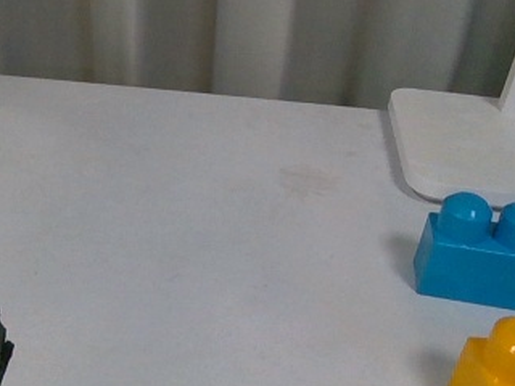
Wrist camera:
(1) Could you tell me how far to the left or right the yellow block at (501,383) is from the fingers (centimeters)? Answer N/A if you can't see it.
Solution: 12.0 centimeters to the right.
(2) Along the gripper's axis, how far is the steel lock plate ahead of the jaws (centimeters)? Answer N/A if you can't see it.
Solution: N/A
